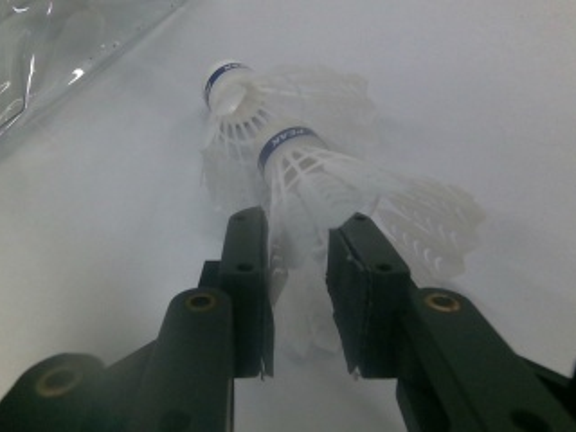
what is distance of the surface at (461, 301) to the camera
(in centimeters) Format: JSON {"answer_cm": 7.2}
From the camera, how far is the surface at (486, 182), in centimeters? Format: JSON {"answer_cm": 15.1}
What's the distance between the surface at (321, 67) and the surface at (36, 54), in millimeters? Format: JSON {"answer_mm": 175}
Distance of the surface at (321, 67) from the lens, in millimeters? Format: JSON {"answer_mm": 191}
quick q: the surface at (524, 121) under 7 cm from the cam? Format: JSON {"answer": false}
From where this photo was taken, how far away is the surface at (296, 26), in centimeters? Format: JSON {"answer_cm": 20.9}
